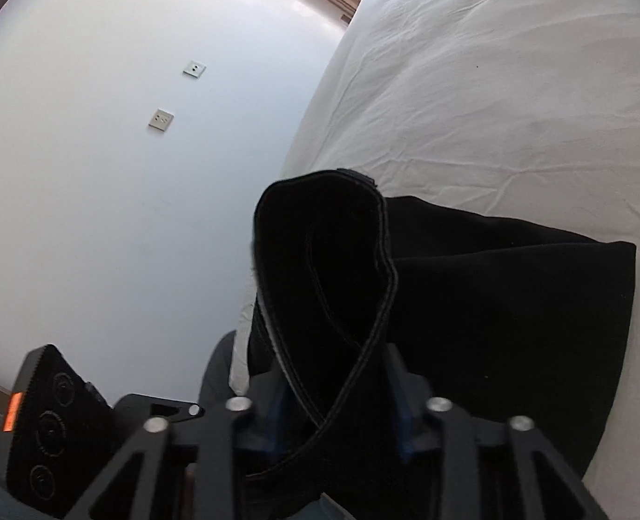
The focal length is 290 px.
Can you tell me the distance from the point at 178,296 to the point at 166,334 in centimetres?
17.6

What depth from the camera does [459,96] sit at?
8.64 inches

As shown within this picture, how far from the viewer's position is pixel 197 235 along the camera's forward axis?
1184 mm

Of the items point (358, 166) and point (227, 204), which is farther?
point (227, 204)

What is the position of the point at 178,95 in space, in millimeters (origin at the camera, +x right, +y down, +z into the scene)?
(-692, -802, 1104)

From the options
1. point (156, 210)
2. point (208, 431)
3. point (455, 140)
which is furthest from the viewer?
point (156, 210)

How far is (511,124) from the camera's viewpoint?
16.7 cm

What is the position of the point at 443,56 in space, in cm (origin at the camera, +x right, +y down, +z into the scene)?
(14.1, -24.8, 25.7)

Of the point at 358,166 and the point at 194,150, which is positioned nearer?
the point at 358,166

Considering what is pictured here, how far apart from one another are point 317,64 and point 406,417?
1.970m

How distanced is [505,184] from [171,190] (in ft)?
4.135

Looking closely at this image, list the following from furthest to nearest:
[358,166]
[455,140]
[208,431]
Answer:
[358,166], [455,140], [208,431]

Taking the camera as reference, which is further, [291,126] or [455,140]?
[291,126]

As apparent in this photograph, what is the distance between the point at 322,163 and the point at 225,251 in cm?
96.6

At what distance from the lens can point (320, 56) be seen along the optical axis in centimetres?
156.1

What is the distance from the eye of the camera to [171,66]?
1064 millimetres

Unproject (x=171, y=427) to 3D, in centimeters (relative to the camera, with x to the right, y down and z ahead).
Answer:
(-4.4, 4.7, 6.4)

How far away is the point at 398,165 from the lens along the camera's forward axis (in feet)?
0.841

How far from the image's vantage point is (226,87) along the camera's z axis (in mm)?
1231

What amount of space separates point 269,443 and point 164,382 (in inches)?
51.81

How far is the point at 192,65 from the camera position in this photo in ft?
3.687

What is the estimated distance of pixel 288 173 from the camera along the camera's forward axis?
472mm

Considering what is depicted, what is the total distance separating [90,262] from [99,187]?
0.319m
